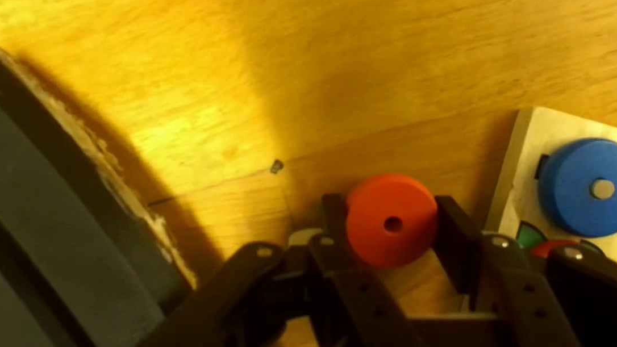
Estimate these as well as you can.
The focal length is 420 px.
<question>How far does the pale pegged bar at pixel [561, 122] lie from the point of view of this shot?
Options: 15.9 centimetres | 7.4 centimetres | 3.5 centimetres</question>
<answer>15.9 centimetres</answer>
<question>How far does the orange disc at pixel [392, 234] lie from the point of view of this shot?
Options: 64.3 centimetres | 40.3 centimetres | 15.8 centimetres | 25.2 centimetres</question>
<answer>15.8 centimetres</answer>
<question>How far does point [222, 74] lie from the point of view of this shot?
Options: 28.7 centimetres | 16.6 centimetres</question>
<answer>16.6 centimetres</answer>
